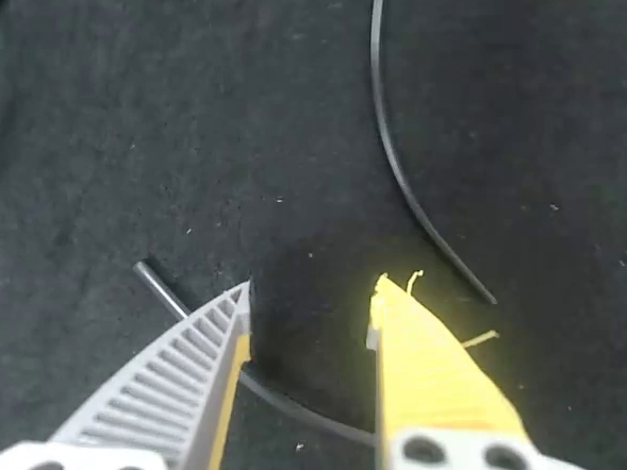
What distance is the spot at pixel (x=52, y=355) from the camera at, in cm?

The camera is 13.7 centimeters from the spot at pixel (x=52, y=355).

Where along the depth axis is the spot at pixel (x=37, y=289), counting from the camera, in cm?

The spot at pixel (x=37, y=289) sits about 13.6 centimeters away.

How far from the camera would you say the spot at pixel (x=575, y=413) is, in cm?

The camera is 16.3 centimeters from the spot at pixel (x=575, y=413).

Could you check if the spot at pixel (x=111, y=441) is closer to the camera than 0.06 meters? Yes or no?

No

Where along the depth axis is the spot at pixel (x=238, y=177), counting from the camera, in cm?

Its depth is about 14.4 centimeters.

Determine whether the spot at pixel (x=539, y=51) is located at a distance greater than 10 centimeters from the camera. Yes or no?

Yes

